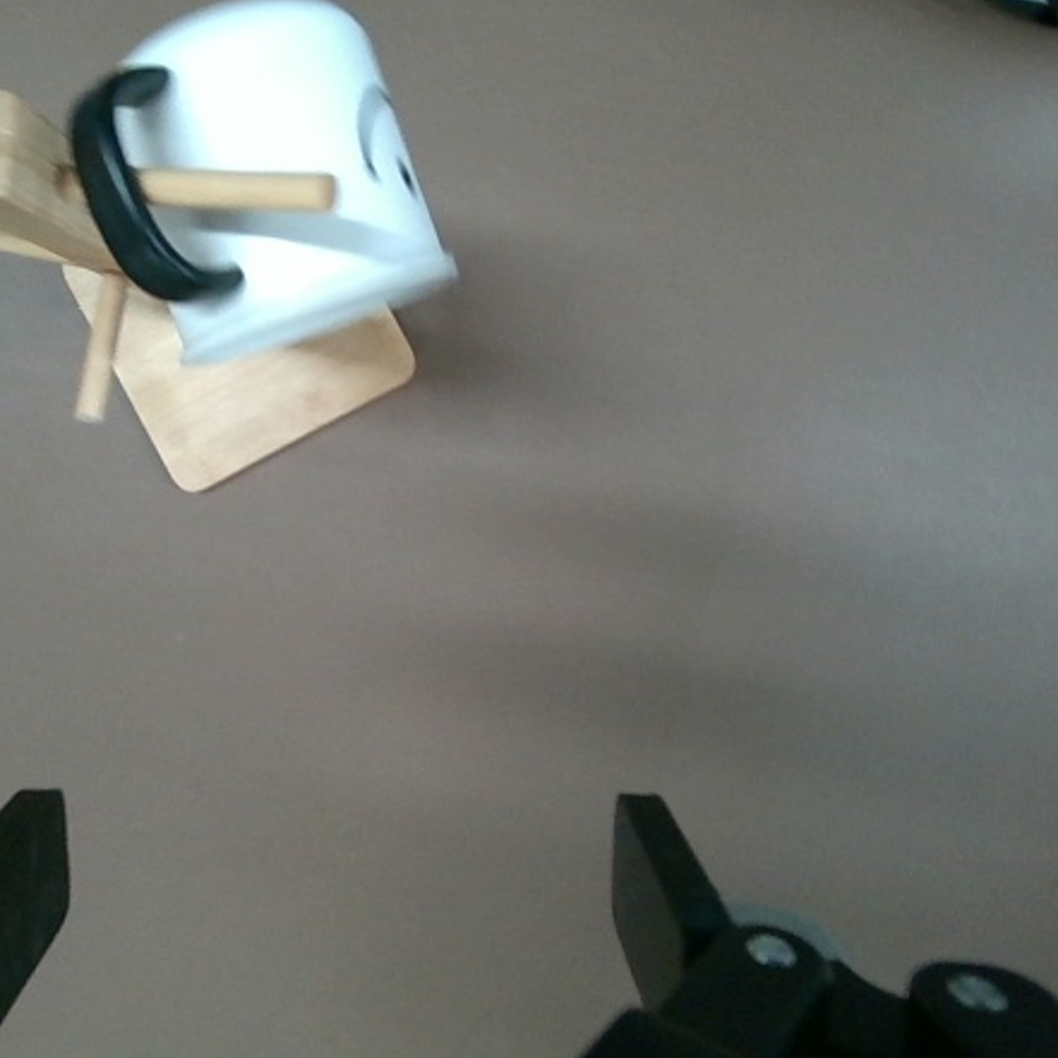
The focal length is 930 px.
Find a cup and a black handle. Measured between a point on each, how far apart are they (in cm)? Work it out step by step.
Cup: at (255, 85), depth ≈ 24.6 cm
Black handle: at (142, 253), depth ≈ 23.5 cm
Gap across the image ≈ 5.4 cm
Depth gap = 24.6 - 23.5 = 1.1 cm
Straight-line distance = sqrt(gap across the image^2 + depth gap^2) = sqrt(5.4^2 + 1.1^2) = 5.5 cm
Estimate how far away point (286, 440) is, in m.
0.55
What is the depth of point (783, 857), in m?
0.57
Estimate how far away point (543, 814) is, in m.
0.57
